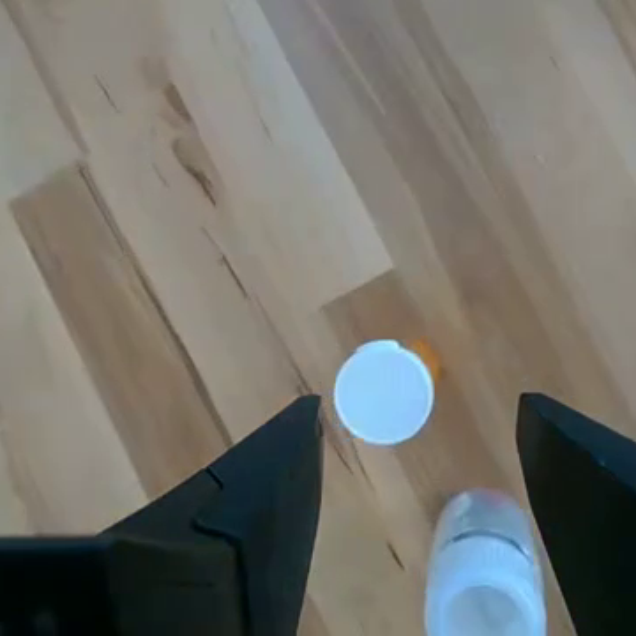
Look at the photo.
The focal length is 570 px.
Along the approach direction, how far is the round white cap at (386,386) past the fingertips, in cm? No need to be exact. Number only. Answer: 3
